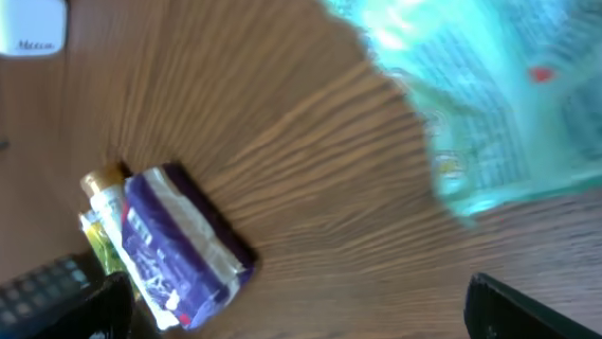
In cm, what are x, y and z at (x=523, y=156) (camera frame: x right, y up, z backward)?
(7.6, 0.5, -11.7)

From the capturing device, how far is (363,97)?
0.172 m

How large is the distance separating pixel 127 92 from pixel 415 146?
28.0 cm

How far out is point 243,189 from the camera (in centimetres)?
27.2

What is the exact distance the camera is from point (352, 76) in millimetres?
171

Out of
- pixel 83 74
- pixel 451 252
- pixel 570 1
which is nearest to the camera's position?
pixel 570 1

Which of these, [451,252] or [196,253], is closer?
[451,252]

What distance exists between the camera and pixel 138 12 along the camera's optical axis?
25.8 centimetres

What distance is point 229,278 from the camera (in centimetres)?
28.2

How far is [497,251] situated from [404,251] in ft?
0.163

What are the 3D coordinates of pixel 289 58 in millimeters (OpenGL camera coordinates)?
(-6, 61, -190)

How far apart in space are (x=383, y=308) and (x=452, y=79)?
168mm

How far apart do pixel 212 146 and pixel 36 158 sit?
62.7cm

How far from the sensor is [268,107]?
216 millimetres

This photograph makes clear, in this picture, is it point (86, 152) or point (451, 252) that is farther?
point (86, 152)

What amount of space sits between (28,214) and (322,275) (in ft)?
3.483

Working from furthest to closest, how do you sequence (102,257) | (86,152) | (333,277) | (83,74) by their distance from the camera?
(86,152) > (102,257) > (83,74) > (333,277)

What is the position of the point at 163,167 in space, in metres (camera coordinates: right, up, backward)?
(-0.124, 0.001, -0.307)

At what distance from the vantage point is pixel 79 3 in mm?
308

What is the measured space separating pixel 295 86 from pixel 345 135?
4.0 centimetres

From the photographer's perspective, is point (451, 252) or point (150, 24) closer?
point (451, 252)

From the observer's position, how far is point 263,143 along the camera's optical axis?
9.22 inches

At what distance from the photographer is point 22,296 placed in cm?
59.1
